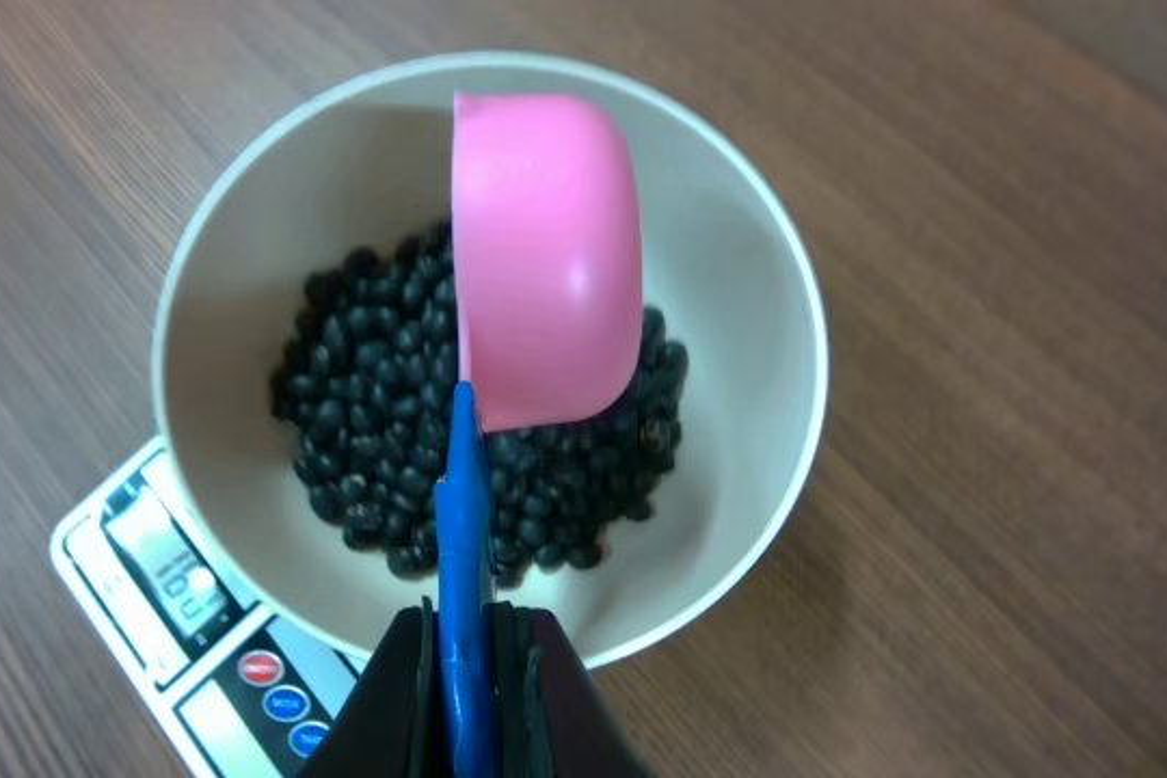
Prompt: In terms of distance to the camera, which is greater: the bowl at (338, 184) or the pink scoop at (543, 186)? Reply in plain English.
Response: The bowl is deeper.

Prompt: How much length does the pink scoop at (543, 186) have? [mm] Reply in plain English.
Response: 66mm or so.

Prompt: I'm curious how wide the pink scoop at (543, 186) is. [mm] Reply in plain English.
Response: About 34mm across.

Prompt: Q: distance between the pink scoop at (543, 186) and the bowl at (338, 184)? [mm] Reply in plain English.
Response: About 110mm.

